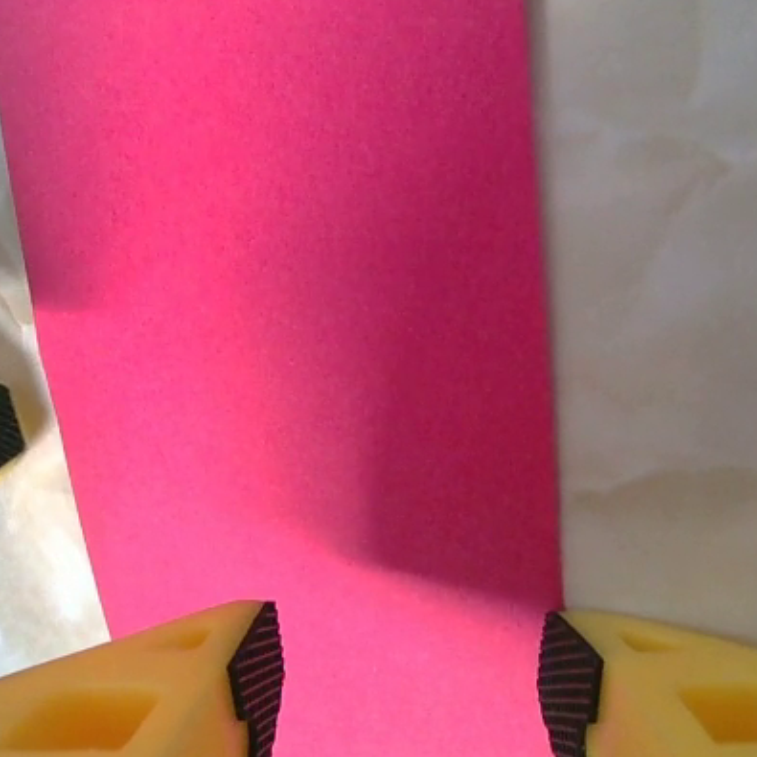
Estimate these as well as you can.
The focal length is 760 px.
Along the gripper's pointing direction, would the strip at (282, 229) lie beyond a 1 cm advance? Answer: Yes.
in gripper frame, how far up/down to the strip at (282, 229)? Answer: Move the gripper 44 mm up.
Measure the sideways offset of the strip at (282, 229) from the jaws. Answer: Something like 18 mm to the left.
